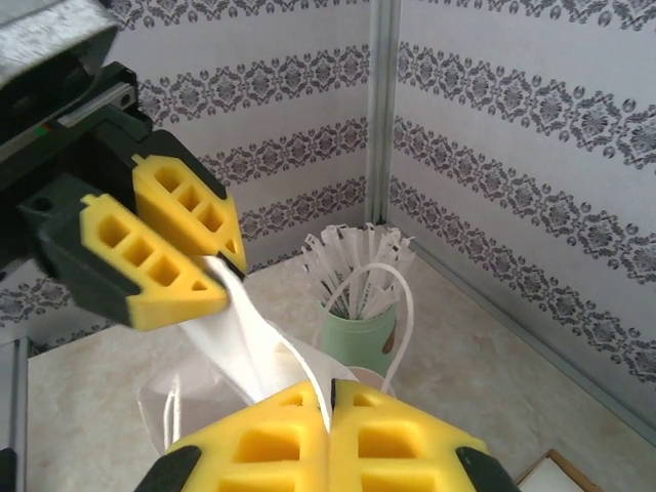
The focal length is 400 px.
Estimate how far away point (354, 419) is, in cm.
7.2
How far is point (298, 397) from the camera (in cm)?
8.2
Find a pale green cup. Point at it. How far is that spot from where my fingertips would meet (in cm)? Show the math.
Where the fingertips would meet: at (330, 402), depth ≈ 9.3 cm
Pale green cup: at (359, 342), depth ≈ 51.3 cm
Ahead = object depth − fingertip depth = 51.3 − 9.3 = 42.0 cm
Right of the fingertips ≈ 3.9 cm
Down from the fingertips ≈ 8.2 cm
Straight-line distance = √(ahead² + right² + down²) = √(42.0² + 3.9² + 8.2²) = 43.0 cm
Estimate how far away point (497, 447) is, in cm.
51.5
